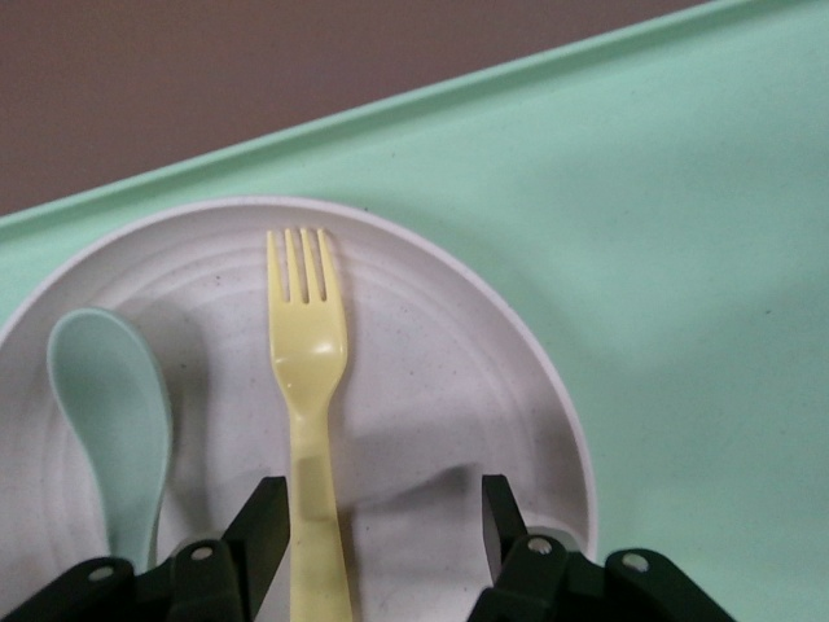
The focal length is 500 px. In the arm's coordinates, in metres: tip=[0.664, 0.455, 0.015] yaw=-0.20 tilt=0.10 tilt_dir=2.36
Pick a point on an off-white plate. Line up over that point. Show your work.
Off-white plate: at (450, 398)
Where the gripper would land: (388, 482)
Offset right in the picture ≈ 0.021 m
Offset up in the picture ≈ 0.030 m
Picture right, in the arm's axes = (cos(yaw), sin(yaw)) = (cos(-0.20), sin(-0.20)) = (0.980, -0.199)
Picture up, in the arm's axes = (-sin(yaw), cos(yaw)) = (0.199, 0.980)
Move = offset right × picture right + offset up × picture up = 0.021 × (0.980, -0.199) + 0.030 × (0.199, 0.980) = (0.027, 0.025) m
Goal = tip + move = (0.664, 0.455) + (0.027, 0.025) = (0.691, 0.480) m
Distance to move = √(0.027² + 0.025²) = 0.037 m
Lined up before moving (within 0.02 m)? 0.037 ≥ 0.02, so no
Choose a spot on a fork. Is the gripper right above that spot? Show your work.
Fork: at (306, 320)
Where the gripper would land: (388, 482)
Offset right in the picture ≈ -0.025 m
Offset up in the picture ≈ 0.057 m
Picture right, in the arm's axes = (cos(yaw), sin(yaw)) = (cos(-0.20), sin(-0.20)) = (0.980, -0.199)
Picture up, in the arm's axes = (-sin(yaw), cos(yaw)) = (0.199, 0.980)
Move = offset right × picture right + offset up × picture up = -0.025 × (0.980, -0.199) + 0.057 × (0.199, 0.980) = (-0.013, 0.061) m
Goal = tip + move = (0.664, 0.455) + (-0.013, 0.061) = (0.651, 0.516) m
Distance to move = √((-0.013)² + 0.061²) = 0.062 m
Lined up (within 0.02 m)? 0.062 ≥ 0.02, so no
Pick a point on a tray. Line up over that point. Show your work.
Tray: at (628, 178)
Where the gripper would land: (388, 482)
Offset right in the picture ≈ 0.081 m
Offset up in the picture ≈ 0.103 m
Picture right, in the arm's axes = (cos(yaw), sin(yaw)) = (cos(-0.20), sin(-0.20)) = (0.980, -0.199)
Picture up, in the arm's axes = (-sin(yaw), cos(yaw)) = (0.199, 0.980)
Move = offset right × picture right + offset up × picture up = 0.081 × (0.980, -0.199) + 0.103 × (0.199, 0.980) = (0.100, 0.085) m
Goal = tip + move = (0.664, 0.455) + (0.100, 0.085) = (0.764, 0.540) m
Distance to move = √(0.100² + 0.085²) = 0.131 m
Lined up before moving (within 0.02 m)? 0.131 ≥ 0.02, so no
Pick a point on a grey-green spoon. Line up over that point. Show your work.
Grey-green spoon: at (105, 372)
Where the gripper would land: (388, 482)
Offset right in the picture ≈ -0.093 m
Offset up in the picture ≈ 0.041 m
Picture right, in the arm's axes = (cos(yaw), sin(yaw)) = (cos(-0.20), sin(-0.20)) = (0.980, -0.199)
Picture up, in the arm's axes = (-sin(yaw), cos(yaw)) = (0.199, 0.980)
Move = offset right × picture right + offset up × picture up = -0.093 × (0.980, -0.199) + 0.041 × (0.199, 0.980) = (-0.083, 0.059) m
Goal = tip + move = (0.664, 0.455) + (-0.083, 0.059) = (0.581, 0.514) m
Distance to move = √((-0.083)² + 0.059²) = 0.102 m
Lined up before moving (within 0.02 m)? 0.102 ≥ 0.02, so no
